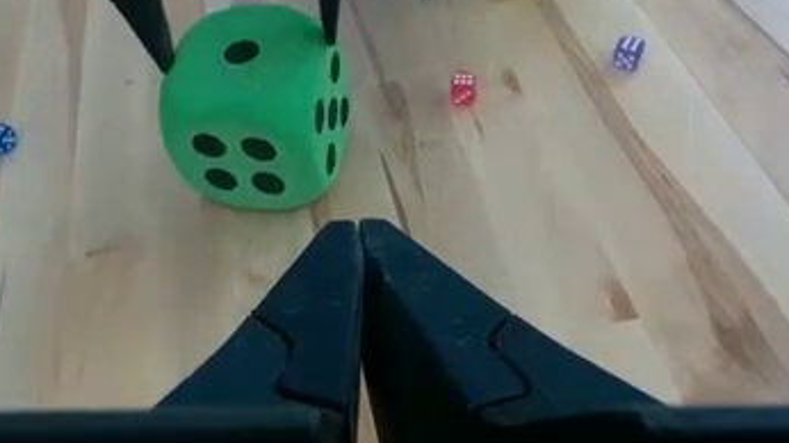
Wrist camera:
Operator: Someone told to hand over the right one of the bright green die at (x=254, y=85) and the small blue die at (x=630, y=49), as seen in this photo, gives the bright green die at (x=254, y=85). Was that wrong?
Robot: Yes.
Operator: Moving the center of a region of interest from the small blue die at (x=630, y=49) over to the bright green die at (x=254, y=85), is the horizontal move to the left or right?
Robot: Left.
